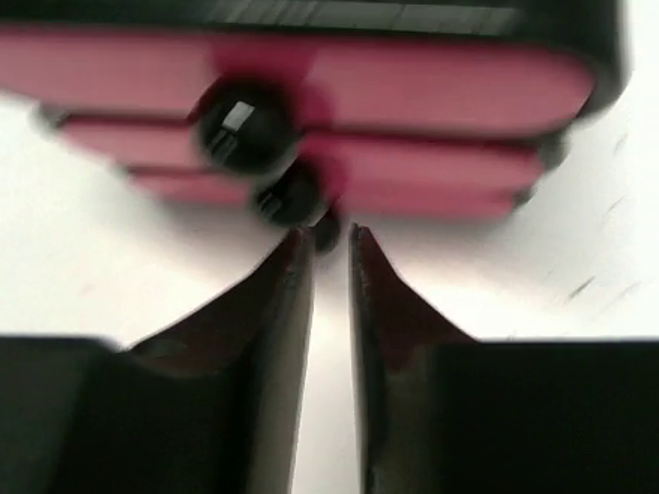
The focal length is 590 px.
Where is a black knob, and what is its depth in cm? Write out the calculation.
Position in the image: (246, 135)
Edge pixels: (195, 129), (294, 129)
Apparent size = 294 - 195 = 99 px
True size: about 2.5 cm
Depth = focal length * true size / apparent size = 590 * 2.5 / 99 = 14.9 cm
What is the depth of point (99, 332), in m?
0.300
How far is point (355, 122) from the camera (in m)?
0.173
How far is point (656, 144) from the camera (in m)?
0.301
